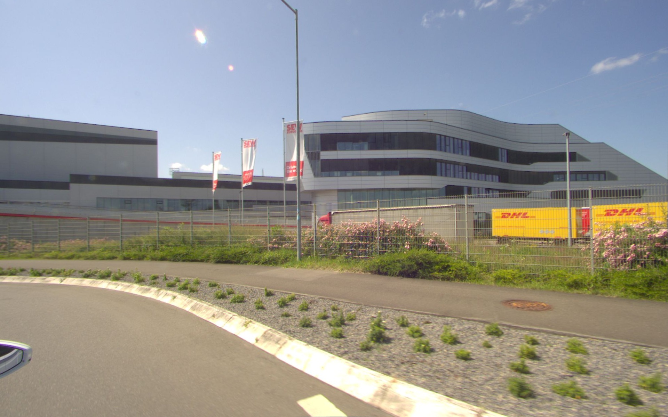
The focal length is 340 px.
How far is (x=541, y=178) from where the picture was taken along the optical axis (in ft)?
242

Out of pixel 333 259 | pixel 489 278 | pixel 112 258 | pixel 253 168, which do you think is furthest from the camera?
pixel 253 168

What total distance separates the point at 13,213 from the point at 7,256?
2981cm

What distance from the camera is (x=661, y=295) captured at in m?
5.96

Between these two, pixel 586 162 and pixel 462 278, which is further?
pixel 586 162

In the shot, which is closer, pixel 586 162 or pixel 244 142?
pixel 244 142

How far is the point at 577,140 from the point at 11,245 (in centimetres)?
9312

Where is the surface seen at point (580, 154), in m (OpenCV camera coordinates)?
(53.44, -12.54, 74.15)

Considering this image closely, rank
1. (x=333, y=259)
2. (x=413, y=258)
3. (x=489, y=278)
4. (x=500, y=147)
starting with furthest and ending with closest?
(x=500, y=147) > (x=333, y=259) > (x=413, y=258) > (x=489, y=278)

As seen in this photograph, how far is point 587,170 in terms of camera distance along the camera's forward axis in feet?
243

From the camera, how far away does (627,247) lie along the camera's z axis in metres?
7.16

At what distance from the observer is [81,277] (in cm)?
1005

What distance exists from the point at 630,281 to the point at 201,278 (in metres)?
9.63

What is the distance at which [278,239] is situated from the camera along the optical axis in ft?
41.6

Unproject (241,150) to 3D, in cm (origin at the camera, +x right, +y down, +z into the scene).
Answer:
(-817, -546, 3018)

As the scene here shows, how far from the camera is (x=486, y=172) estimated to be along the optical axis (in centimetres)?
6494

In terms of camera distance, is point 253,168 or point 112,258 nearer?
point 112,258

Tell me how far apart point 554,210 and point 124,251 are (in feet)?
119

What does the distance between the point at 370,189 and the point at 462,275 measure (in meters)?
50.2

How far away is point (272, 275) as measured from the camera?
9432 mm

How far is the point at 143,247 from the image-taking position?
1585 cm

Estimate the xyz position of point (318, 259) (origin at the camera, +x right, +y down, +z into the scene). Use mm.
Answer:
(-518, 1389, 10995)

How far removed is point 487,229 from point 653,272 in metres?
3.04
